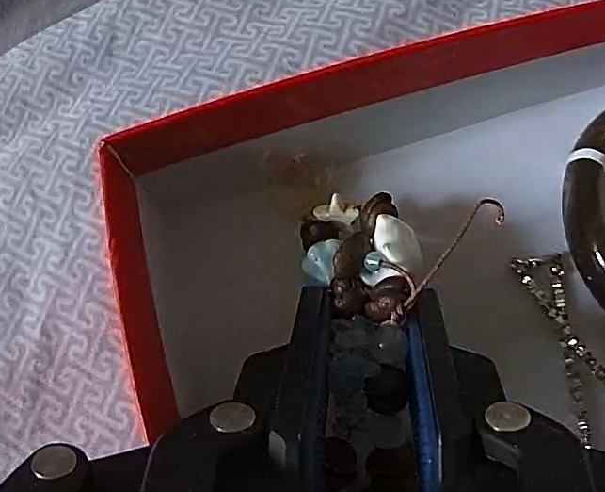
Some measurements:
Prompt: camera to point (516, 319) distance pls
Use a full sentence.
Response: Looking through the camera, point (516, 319) is about 12.8 cm away.

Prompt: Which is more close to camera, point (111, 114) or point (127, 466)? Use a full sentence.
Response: From the camera's viewpoint, the closer of point (111, 114) and point (127, 466) is point (127, 466).

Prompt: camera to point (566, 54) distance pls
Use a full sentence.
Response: Measured from the camera, point (566, 54) is 12.8 cm away.

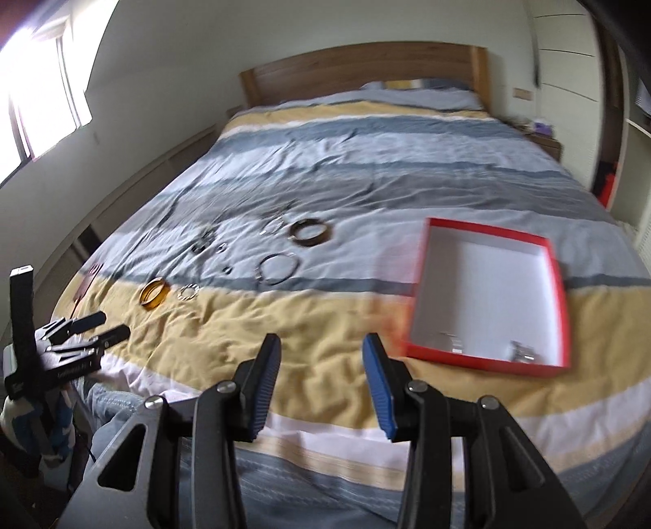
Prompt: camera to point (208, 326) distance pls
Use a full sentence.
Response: Looking through the camera, point (208, 326) is about 32.5 cm away.

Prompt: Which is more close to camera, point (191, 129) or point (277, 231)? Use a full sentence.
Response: From the camera's viewpoint, the closer of point (191, 129) and point (277, 231) is point (277, 231).

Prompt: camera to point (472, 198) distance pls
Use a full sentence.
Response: Measured from the camera, point (472, 198) is 41.9 cm away.

